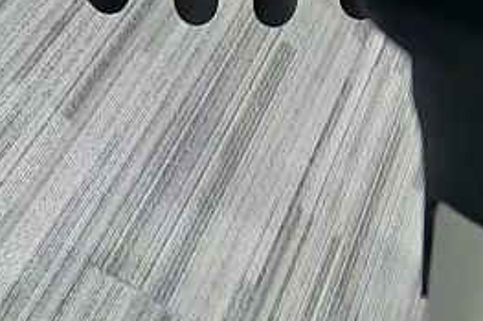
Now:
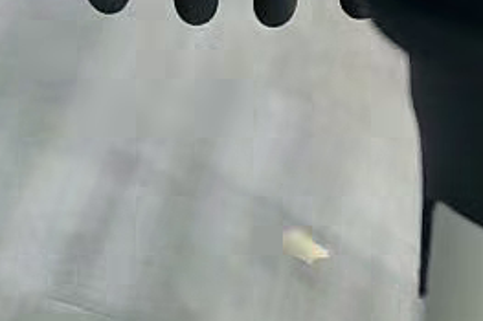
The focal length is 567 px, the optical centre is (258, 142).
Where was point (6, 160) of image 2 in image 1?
[203, 207]
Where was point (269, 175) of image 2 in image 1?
hidden
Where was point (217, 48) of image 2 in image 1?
hidden
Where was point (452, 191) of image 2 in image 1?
on the gripper
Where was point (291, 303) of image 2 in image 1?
out of view
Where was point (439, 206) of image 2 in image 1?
on the gripper
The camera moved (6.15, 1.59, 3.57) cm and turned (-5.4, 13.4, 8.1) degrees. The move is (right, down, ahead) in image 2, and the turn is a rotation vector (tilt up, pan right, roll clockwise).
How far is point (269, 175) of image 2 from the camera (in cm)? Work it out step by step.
Match in image 1: hidden, so can't triangulate
Depth ~ 93.7 cm
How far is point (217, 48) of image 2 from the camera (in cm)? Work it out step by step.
Match in image 1: hidden, so can't triangulate
Depth ~ 92.7 cm
